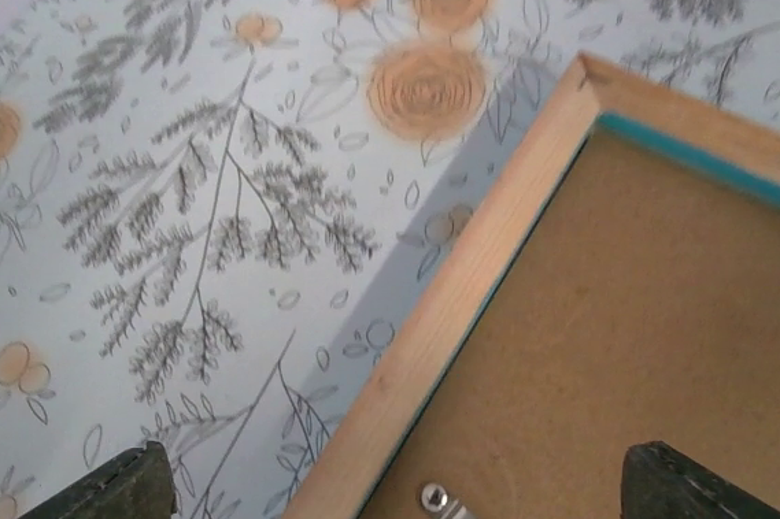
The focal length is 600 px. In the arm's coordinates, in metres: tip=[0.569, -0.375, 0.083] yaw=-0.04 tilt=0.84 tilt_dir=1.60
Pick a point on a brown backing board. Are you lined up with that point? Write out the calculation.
Brown backing board: pixel (697, 326)
Going straight down, the gripper lands at: (413, 488)
Gap right in the image ~ 0.075 m
Gap up in the image ~ 0.038 m
Image right, in the arm's axes = (cos(yaw), sin(yaw)) = (cos(-0.04), sin(-0.04)) = (0.999, -0.040)
Image up, in the arm's axes = (-sin(yaw), cos(yaw)) = (0.040, 0.999)
Move = gap right * image right + gap up * image up = 0.075 * (0.999, -0.040) + 0.038 * (0.040, 0.999) = (0.076, 0.035) m
Goal = tip + move = (0.569, -0.375) + (0.076, 0.035) = (0.645, -0.340) m
Length of the move = sqrt(0.076**2 + 0.035**2) = 0.084 m
Lined up (within 0.02 m)? 0.084 >= 0.02, so no
